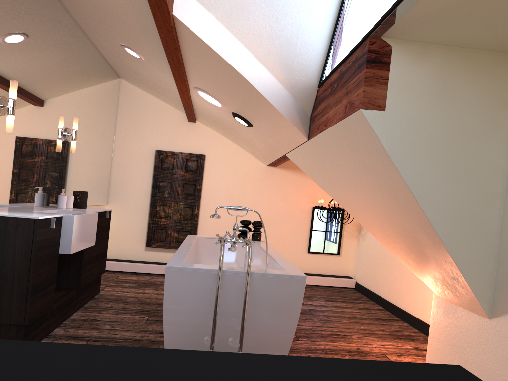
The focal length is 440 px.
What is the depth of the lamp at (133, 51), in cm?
395.7
